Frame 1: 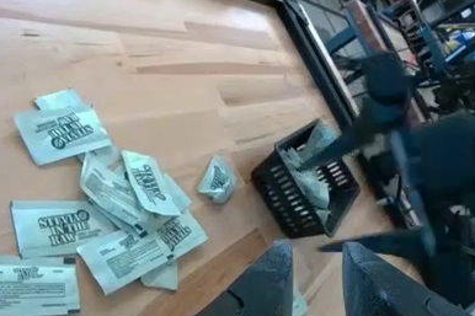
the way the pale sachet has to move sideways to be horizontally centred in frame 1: right.
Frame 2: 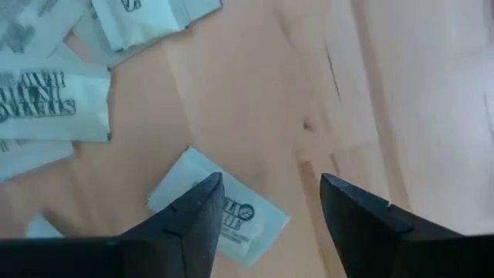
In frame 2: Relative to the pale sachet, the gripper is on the right.
